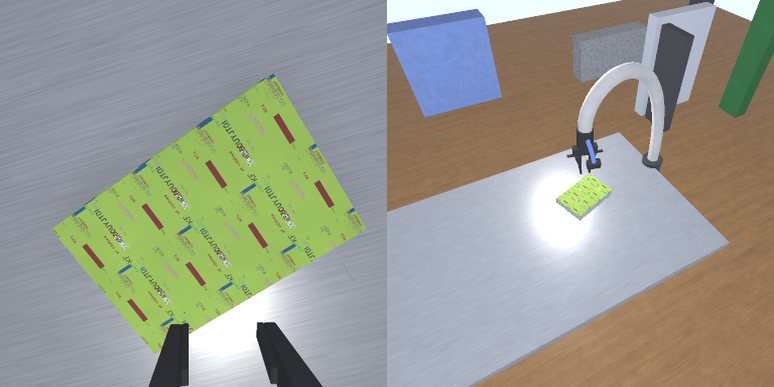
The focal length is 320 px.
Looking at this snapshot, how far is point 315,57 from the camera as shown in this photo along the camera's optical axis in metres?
0.230

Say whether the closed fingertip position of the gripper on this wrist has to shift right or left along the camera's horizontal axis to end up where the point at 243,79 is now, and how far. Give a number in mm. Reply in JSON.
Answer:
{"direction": "right", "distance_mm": 25}

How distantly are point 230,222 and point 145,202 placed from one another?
62 millimetres

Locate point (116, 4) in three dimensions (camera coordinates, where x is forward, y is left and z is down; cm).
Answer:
(22.2, 5.3, -13.0)

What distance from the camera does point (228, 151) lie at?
0.219 m

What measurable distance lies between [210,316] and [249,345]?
0.065m

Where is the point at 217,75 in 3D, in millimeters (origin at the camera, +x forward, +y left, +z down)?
(233, -17, -85)

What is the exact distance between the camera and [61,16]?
0.225 metres

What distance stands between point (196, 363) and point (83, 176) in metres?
0.192

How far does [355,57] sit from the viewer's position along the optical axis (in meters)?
0.229

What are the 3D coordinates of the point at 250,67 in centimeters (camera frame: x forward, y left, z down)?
(23.1, -4.1, -9.0)

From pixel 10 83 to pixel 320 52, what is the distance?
0.224 metres

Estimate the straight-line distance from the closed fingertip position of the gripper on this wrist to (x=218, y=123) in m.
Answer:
0.137

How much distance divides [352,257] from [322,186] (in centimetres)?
8.1

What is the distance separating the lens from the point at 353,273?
0.881ft

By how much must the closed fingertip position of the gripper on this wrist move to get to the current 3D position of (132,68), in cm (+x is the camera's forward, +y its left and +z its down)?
(11.6, 5.4, -13.9)

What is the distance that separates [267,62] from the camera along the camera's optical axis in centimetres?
23.1

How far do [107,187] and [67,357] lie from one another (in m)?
0.164

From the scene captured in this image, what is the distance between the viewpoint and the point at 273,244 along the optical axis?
0.235 metres

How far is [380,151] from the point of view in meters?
0.245

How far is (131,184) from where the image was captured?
225 mm
